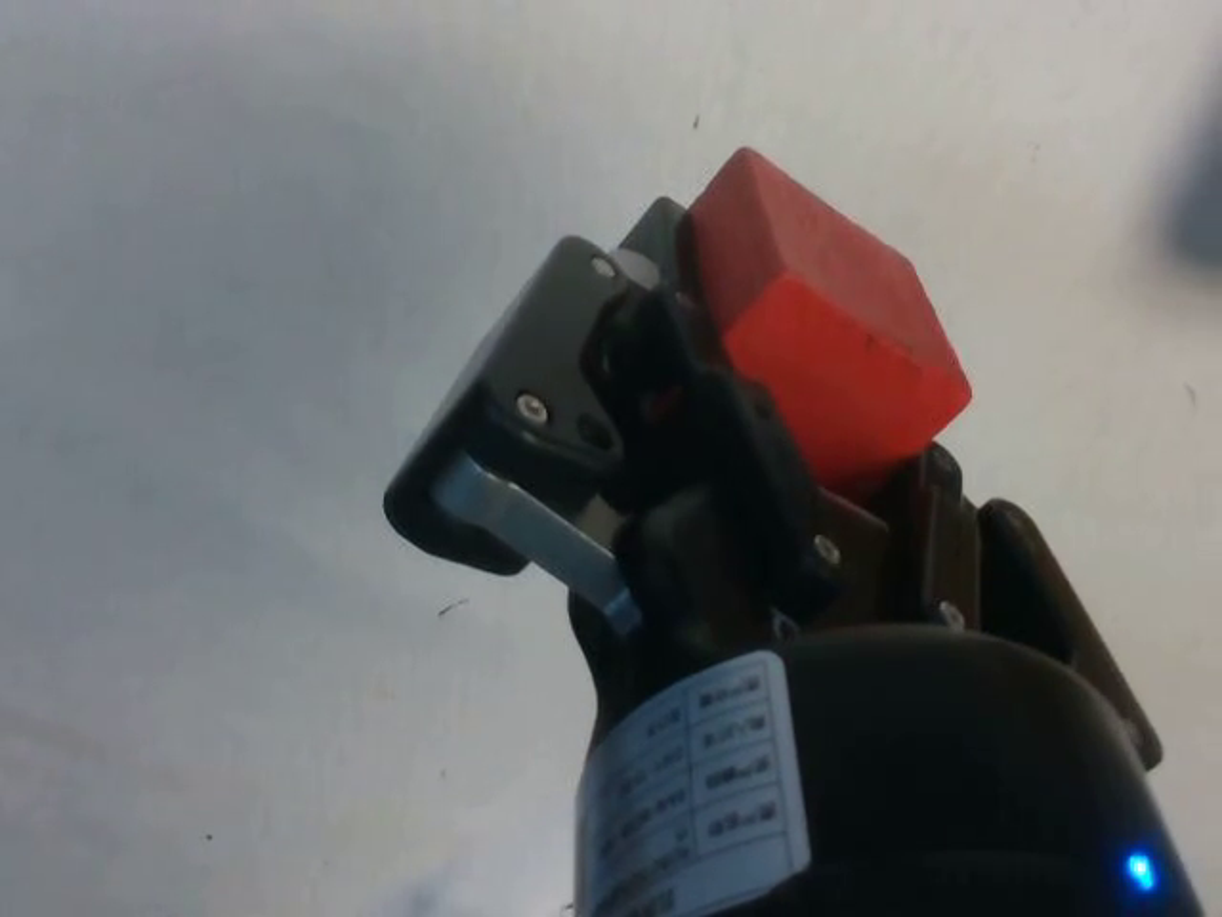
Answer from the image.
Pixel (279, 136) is 0.0 inches above the table.
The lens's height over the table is 14.9 inches.
